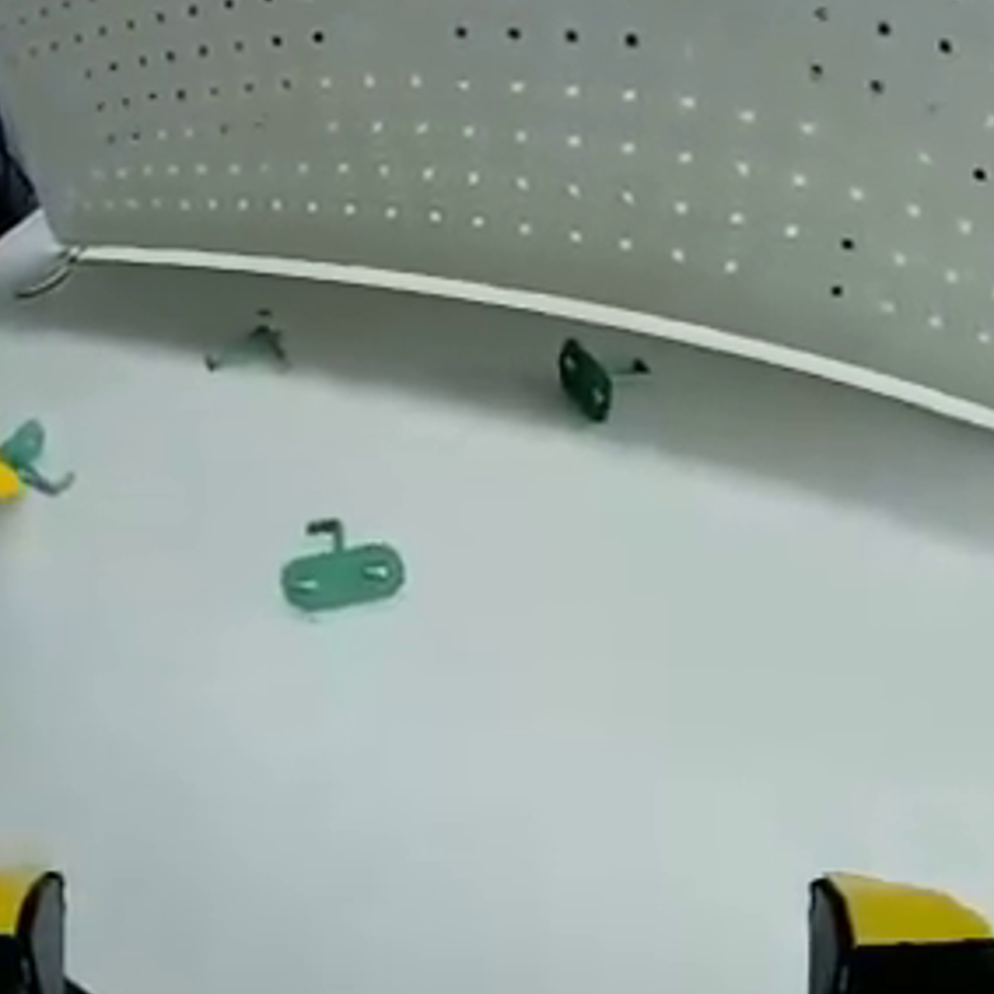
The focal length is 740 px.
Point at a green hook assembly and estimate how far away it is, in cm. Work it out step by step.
Position in the image: (362, 572)
Edges: (304, 557), (386, 598)
Span in the image = sqrt((386 - 304)**2 + (598 - 557)**2) = 92 px
Actual span ~ 3.4 cm
Distance = focal length * actual span / span in the image = 740 * 3.4 / 92 = 27.3 cm
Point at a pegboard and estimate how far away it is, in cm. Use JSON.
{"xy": [813, 12], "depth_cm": 20.2}
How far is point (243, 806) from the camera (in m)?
0.230
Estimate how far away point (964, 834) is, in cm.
18.5
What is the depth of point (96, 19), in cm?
33.1
